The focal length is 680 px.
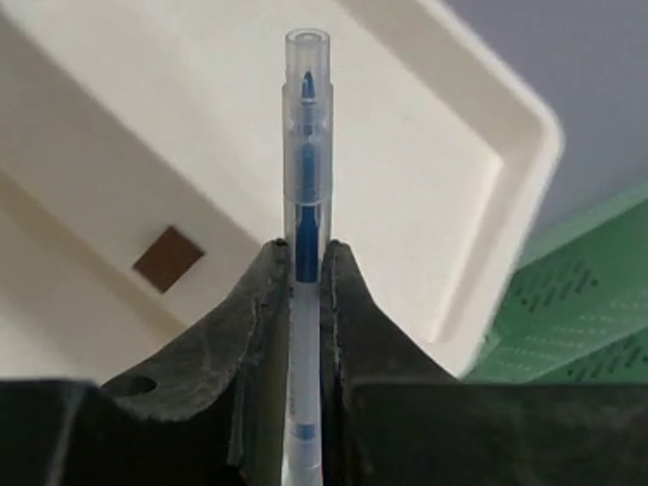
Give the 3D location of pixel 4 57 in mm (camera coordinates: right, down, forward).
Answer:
(-133, -77, 276)

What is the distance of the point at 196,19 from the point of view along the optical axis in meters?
0.319

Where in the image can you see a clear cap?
(306, 151)

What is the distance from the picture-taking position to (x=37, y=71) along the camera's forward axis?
272 millimetres

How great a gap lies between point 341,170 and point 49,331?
190 mm

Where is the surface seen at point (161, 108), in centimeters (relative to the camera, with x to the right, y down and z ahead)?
(-7.0, -5.8, 28.9)

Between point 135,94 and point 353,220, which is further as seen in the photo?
point 353,220

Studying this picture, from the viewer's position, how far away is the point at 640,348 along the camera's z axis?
23.25 inches

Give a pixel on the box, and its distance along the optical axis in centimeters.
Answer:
(282, 4), 35.9 centimeters

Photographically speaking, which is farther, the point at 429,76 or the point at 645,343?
the point at 645,343

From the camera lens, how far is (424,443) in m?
0.033

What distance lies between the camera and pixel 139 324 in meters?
0.416

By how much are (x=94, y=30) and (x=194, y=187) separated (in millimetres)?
83

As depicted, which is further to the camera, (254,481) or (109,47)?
(109,47)

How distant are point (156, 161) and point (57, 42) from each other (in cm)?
6.1

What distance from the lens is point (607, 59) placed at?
53.5 centimetres

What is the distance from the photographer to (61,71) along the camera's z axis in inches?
10.42

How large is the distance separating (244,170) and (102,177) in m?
0.063

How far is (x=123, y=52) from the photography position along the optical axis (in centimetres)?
28.8
